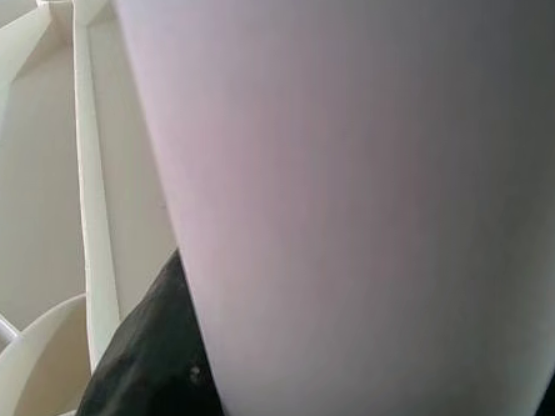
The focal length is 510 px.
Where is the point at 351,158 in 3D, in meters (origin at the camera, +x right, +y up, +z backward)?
(0.007, 0.005, -0.048)

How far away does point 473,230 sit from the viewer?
0.165 feet

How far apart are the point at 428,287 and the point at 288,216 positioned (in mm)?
17

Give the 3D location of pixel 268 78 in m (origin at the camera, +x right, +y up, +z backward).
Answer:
(-0.001, 0.012, -0.047)

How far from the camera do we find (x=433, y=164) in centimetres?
4.7

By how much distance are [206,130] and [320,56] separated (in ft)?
0.049

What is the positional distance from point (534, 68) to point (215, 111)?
3.1 centimetres

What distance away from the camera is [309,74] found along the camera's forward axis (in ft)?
0.151

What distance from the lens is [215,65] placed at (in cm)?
4.9

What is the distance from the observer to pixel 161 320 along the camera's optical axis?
2.52 inches

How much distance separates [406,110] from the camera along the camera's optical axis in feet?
0.149

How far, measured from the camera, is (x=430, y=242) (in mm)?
51

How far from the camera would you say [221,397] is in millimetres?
63

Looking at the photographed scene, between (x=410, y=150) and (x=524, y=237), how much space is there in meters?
0.016

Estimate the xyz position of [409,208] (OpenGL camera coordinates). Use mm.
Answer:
(13, 0, -50)

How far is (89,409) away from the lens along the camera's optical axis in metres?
0.060

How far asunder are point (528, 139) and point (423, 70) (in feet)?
0.041
